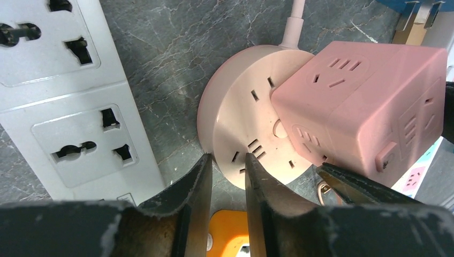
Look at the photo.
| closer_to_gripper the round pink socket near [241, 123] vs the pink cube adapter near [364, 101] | The round pink socket. |
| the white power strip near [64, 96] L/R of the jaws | Left. |
